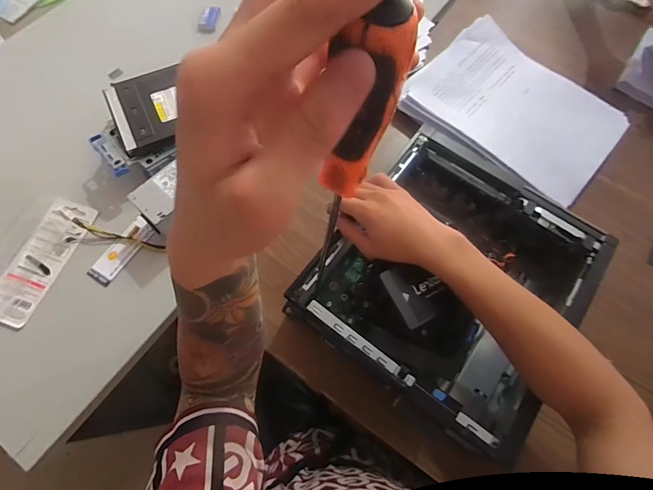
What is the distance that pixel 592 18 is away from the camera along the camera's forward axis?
0.813 m

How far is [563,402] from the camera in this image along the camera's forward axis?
0.358m

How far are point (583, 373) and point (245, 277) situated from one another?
33.6 centimetres

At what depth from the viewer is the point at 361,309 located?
0.438 metres

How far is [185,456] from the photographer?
27.5cm

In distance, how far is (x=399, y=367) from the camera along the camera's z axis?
39.5 cm

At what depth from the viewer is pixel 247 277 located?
0.228 m

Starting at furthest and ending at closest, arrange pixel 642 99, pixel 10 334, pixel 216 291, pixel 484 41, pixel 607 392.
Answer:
1. pixel 642 99
2. pixel 484 41
3. pixel 10 334
4. pixel 607 392
5. pixel 216 291

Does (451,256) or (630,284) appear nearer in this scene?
(451,256)

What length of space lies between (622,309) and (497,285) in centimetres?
31.7

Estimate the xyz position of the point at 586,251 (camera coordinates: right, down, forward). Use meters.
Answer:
(0.333, 0.008, 0.466)

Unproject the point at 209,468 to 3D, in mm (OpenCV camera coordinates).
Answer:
(-87, 166, 270)

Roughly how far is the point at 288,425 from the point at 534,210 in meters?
0.528

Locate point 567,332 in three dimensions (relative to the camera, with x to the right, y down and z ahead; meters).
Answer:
(0.242, 0.088, 0.365)

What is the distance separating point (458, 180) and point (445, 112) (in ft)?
0.455

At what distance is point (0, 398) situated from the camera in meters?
0.444

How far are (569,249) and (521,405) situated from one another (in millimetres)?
226

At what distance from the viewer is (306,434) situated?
0.583 m

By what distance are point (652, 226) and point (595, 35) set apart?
1.692ft

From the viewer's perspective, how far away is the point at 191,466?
27.0cm

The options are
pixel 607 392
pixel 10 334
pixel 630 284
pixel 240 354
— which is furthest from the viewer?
pixel 630 284

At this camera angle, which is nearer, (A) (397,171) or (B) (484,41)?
(A) (397,171)
